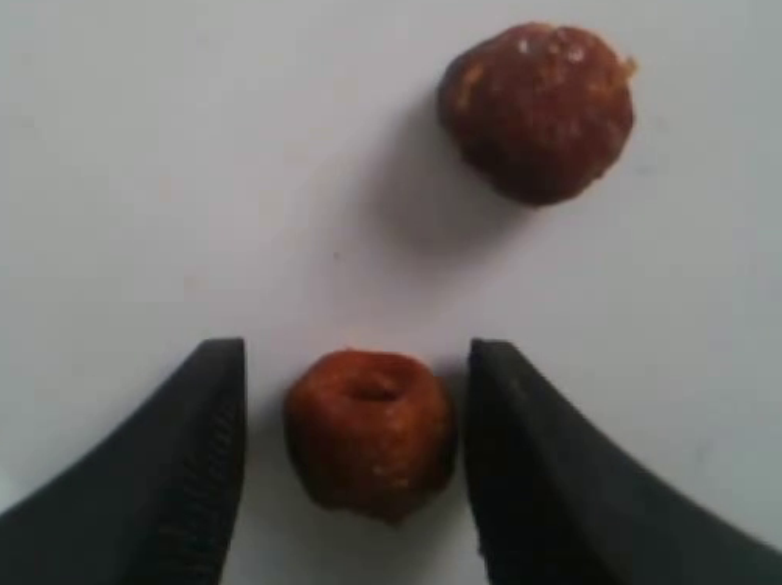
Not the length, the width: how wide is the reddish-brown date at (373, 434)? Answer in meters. 0.026 meters
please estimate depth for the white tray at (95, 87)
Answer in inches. 5.0 inches
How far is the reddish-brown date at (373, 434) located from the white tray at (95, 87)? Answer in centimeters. 7.1 centimeters
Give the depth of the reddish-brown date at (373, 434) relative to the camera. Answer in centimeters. 10.8 centimeters
